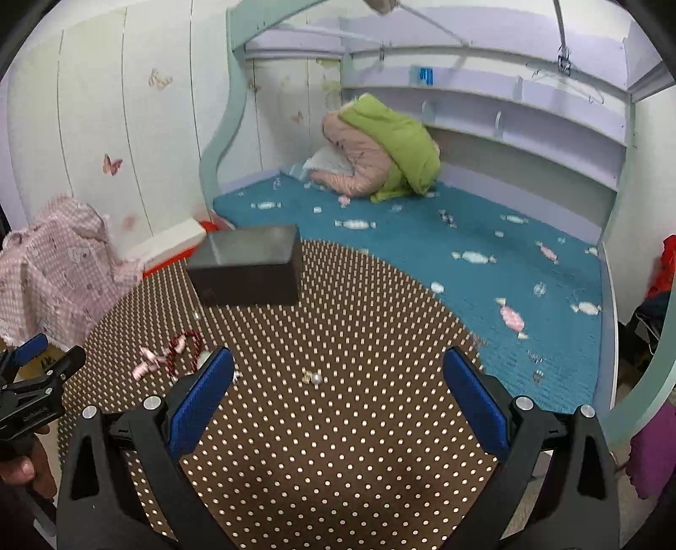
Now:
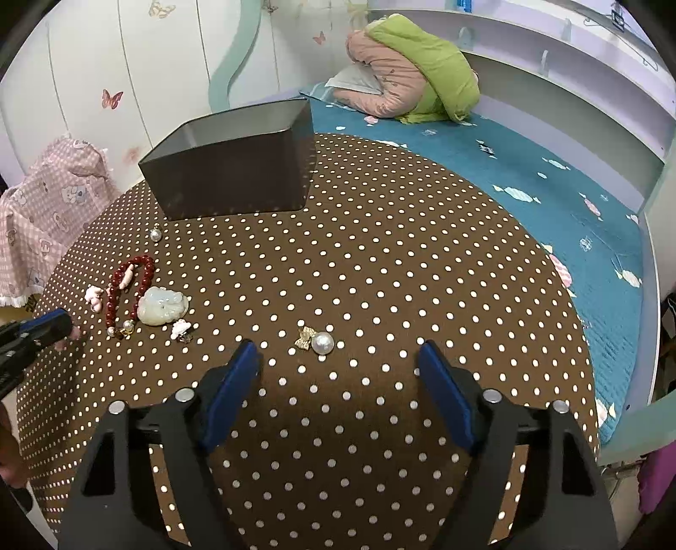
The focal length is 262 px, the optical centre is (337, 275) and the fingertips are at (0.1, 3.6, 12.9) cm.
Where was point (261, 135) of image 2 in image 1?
[272, 264]
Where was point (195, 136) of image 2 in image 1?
[220, 254]
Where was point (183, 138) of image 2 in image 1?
[212, 255]
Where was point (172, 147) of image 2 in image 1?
[203, 260]
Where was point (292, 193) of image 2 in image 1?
[292, 296]
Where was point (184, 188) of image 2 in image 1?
[215, 287]
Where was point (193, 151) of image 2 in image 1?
[223, 267]
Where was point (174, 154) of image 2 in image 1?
[208, 267]
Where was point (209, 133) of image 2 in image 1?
[230, 253]
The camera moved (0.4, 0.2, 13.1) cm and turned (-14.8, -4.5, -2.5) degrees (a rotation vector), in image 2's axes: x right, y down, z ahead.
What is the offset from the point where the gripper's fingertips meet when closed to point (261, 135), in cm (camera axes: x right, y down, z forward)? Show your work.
Match in image 1: (272, 264)
Lens distortion: too large to triangulate
Depth ≈ 14.9 cm
Right of the camera ≈ -5.0 cm
Down from the camera ≈ -9.3 cm
From the fingertips = (right, down, depth) − fingertips = (-5.0, -9.3, 14.9) − (0.1, 3.6, 12.9) = (-5.1, -12.9, 2.0) cm
Would the fingertips close on that exact spot? no
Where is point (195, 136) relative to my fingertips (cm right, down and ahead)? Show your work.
Match in image 1: (220, 254)
Lens distortion: too large to triangulate
Depth ≈ 18.3 cm
Right of the camera ≈ -12.6 cm
Down from the camera ≈ -12.4 cm
From the fingertips = (right, down, depth) − fingertips = (-12.6, -12.4, 18.3) − (0.1, 3.6, 12.9) = (-12.7, -16.0, 5.4) cm
Would the fingertips close on that exact spot? no
